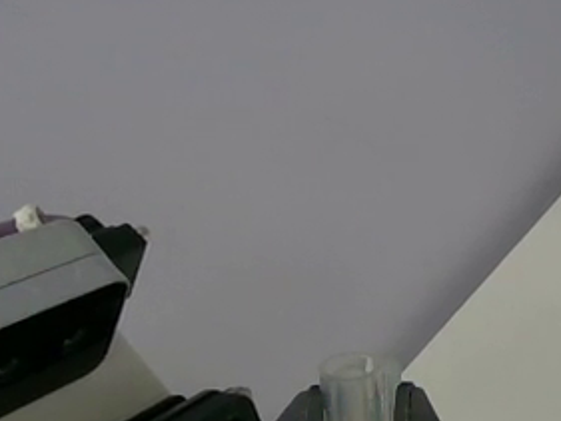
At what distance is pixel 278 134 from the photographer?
59.1 cm

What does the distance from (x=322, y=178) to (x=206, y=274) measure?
11.5 cm

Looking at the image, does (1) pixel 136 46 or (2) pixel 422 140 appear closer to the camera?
(1) pixel 136 46

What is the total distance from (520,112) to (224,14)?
9.42 inches

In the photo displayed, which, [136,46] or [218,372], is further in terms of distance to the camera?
[218,372]

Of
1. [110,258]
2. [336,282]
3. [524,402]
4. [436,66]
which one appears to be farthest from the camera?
[336,282]

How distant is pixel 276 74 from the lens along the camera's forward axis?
1.889 feet

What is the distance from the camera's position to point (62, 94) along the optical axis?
55.5cm

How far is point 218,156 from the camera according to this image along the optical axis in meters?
0.589

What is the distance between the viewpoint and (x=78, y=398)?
0.216m

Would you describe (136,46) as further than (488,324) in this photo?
No

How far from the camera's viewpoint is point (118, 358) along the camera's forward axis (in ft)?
0.744

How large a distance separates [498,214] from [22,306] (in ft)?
1.706

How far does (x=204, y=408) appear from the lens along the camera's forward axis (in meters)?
0.214

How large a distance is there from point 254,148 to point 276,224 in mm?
62

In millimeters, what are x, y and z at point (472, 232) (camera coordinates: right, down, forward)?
(160, 18, 647)

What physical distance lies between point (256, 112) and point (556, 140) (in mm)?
246

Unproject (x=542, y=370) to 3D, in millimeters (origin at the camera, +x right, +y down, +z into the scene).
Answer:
(182, 110, 525)

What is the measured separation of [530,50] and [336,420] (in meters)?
0.515

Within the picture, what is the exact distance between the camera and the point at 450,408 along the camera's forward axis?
0.576 meters

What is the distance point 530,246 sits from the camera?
0.619 m

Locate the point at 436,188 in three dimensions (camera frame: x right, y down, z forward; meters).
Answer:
(0.125, -0.018, 0.628)

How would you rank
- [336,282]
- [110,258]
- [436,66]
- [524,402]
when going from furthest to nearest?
[336,282]
[436,66]
[524,402]
[110,258]
